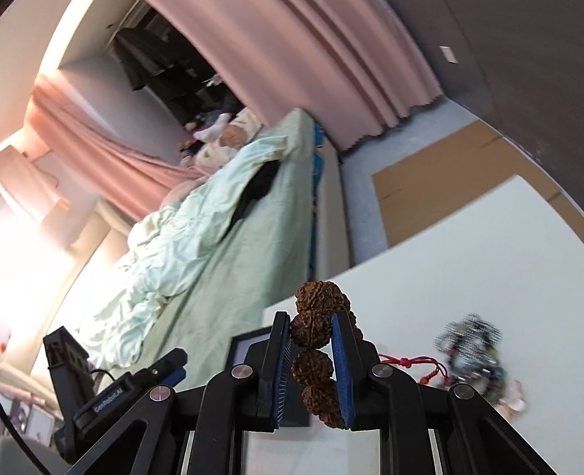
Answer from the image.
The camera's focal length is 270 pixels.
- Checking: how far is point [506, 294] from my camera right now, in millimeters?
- Estimated at 192 mm.
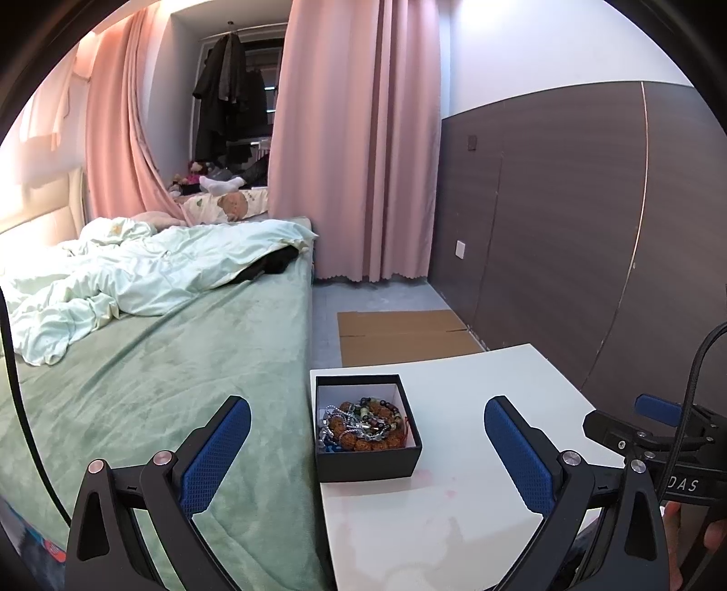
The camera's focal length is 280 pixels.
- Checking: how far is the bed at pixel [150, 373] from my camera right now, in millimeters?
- Estimated at 370 mm.
